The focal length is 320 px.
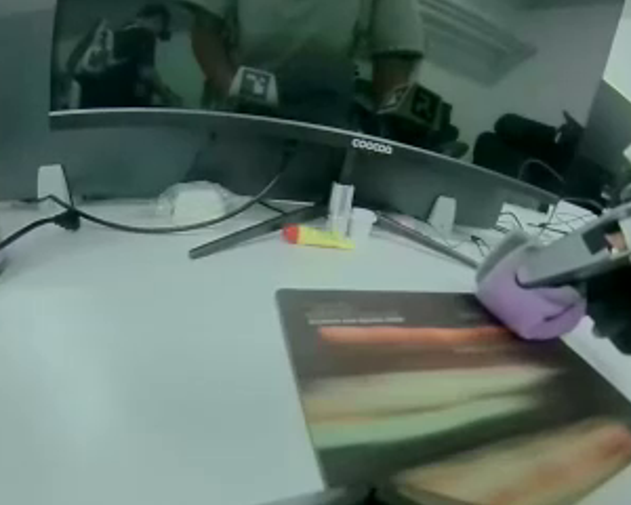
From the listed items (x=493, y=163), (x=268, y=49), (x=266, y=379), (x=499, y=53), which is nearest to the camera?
(x=266, y=379)

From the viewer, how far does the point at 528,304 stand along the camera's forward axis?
0.210m

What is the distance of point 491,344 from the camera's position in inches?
8.02

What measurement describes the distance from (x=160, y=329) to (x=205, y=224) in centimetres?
16.9

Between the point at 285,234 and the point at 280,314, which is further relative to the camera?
the point at 285,234

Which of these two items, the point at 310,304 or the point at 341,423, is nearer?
the point at 341,423

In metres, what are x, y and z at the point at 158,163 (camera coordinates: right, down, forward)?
(-0.196, -0.117, 0.395)

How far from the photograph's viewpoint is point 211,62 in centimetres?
27.5

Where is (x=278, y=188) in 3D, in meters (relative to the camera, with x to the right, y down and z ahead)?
(-0.050, -0.088, 0.445)

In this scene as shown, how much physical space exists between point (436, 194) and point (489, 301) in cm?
27.6

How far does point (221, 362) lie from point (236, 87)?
0.246 m

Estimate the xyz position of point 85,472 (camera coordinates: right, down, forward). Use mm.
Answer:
(-94, 79, 93)

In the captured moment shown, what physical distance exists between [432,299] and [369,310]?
68 millimetres

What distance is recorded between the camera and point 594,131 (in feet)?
2.212

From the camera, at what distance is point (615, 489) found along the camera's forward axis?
89 millimetres

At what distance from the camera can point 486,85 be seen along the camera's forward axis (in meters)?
0.327

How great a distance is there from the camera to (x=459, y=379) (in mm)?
163

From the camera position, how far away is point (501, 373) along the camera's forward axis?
0.173m

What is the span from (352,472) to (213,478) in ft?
0.180

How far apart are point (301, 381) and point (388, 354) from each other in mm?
59

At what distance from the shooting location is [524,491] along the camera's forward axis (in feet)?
0.310

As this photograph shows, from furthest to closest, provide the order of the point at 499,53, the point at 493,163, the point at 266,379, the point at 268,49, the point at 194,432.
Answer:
the point at 493,163, the point at 499,53, the point at 268,49, the point at 266,379, the point at 194,432

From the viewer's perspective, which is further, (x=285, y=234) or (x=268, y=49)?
(x=285, y=234)
